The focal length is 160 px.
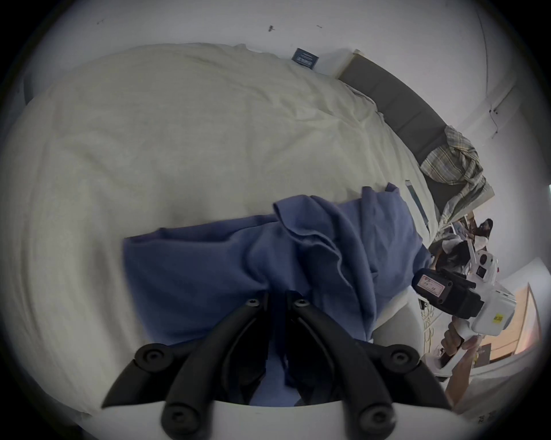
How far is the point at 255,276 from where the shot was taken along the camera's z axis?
11.9 cm

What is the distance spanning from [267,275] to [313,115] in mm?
326

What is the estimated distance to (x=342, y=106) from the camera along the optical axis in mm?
435

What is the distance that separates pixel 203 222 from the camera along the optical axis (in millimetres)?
132

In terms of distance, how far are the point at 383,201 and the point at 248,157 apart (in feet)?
0.642

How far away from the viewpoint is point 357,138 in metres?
0.295

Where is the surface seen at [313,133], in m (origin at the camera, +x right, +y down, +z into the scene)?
(0.068, -0.156, 0.263)

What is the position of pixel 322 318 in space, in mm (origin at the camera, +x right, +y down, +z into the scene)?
(24, 50, 71)

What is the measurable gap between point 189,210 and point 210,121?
0.430 feet

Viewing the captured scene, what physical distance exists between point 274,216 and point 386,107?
97.5cm

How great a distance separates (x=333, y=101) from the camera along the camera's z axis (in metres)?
0.421

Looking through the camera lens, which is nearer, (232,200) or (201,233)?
(201,233)

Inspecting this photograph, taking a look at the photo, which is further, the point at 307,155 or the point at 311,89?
the point at 311,89

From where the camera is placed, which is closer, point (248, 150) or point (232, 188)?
point (232, 188)

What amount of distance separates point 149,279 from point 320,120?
1.234 feet

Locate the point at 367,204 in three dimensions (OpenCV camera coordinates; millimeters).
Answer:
(117, -21, 189)

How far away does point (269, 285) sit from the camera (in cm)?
11.8

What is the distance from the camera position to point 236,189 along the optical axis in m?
0.158

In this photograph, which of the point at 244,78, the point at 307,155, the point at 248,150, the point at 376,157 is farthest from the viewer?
the point at 376,157

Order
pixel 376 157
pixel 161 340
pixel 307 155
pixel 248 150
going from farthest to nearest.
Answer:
pixel 376 157, pixel 307 155, pixel 248 150, pixel 161 340

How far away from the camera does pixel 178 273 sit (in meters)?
0.102

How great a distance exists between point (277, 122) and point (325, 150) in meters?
0.094

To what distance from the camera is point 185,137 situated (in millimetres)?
152
